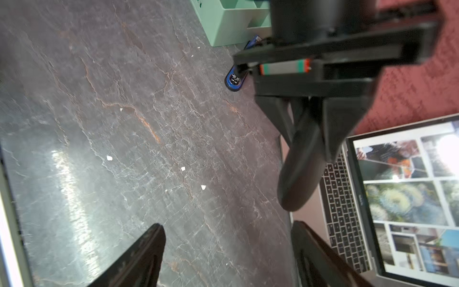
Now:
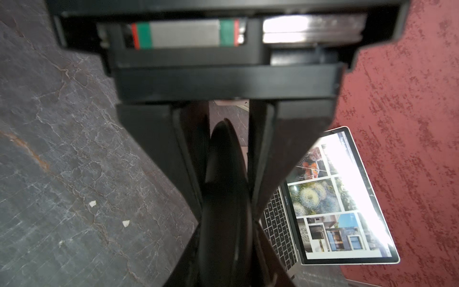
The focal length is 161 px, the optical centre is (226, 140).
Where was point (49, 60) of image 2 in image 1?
[158, 67]
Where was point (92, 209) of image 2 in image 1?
[183, 172]
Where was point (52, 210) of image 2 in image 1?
[161, 168]
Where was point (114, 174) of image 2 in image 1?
[196, 149]
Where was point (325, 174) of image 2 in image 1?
[425, 175]
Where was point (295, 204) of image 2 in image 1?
[373, 206]
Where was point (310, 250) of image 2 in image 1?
[392, 263]
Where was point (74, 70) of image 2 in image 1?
[172, 73]
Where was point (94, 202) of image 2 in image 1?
[184, 168]
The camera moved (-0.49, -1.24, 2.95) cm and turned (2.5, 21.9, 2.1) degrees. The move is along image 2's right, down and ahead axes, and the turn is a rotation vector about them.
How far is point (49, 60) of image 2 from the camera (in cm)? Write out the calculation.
Same point in image 1: (158, 67)
Lens distortion: small, but non-square pixels can throw off triangulation
Depth ~ 22.6 cm
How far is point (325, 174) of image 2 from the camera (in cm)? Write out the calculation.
Same point in image 1: (425, 175)
Lens distortion: small
Without the rotation = (425, 175) rotated by (-2.5, -21.9, -2.1) degrees = (317, 167)
Disparity in x = 317 - 325 = -8 px, too small to triangulate
Depth ~ 43.2 cm
